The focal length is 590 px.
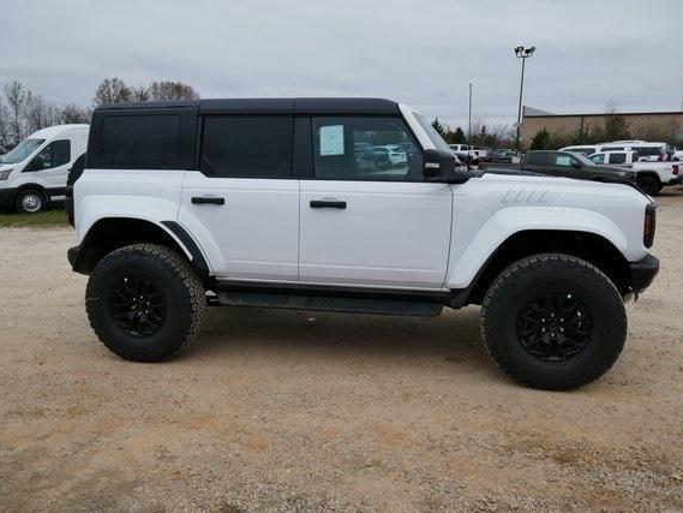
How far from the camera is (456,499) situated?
114 inches

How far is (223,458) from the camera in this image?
3.28 metres

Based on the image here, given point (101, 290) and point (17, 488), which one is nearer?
point (17, 488)

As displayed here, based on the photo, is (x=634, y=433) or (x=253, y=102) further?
(x=253, y=102)

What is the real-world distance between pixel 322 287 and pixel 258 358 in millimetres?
850

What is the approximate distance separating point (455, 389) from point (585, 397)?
880 mm

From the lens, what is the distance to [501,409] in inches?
152

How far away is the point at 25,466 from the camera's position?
127 inches

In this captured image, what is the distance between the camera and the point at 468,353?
195 inches

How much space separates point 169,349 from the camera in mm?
4651

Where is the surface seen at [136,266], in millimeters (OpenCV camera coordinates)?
(-1571, 74, 4585)

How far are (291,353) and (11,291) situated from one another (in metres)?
4.09

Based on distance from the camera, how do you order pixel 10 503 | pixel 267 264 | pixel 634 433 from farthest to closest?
pixel 267 264 → pixel 634 433 → pixel 10 503

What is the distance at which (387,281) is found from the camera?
438cm

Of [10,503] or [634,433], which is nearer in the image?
[10,503]

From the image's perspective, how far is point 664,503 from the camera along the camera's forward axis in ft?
9.32

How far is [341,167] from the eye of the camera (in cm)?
443

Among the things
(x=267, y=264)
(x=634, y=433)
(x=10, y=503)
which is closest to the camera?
(x=10, y=503)

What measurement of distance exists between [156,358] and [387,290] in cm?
190

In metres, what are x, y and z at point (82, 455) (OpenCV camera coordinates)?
(-1.44, 1.10, 3.32)

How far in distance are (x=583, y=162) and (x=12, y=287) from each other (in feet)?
51.2

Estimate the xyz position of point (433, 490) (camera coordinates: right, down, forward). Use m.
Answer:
(0.46, 1.17, 2.97)

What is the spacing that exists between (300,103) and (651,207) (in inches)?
103
